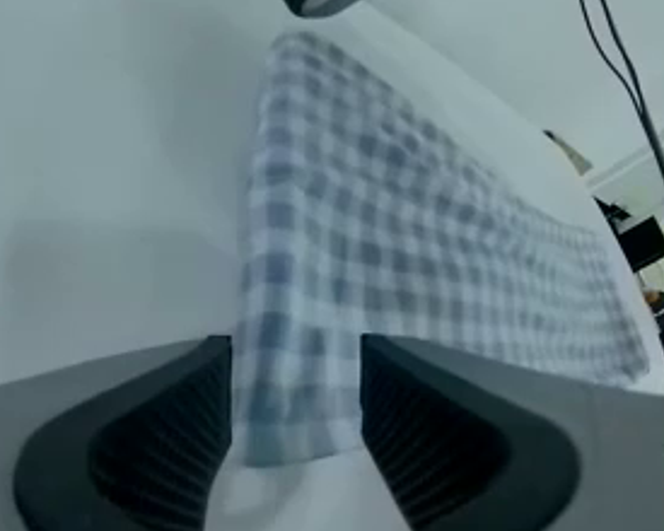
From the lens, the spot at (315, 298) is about 7in away.
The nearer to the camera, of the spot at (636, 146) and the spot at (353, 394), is the spot at (353, 394).
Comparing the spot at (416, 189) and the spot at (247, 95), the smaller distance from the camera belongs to the spot at (247, 95).
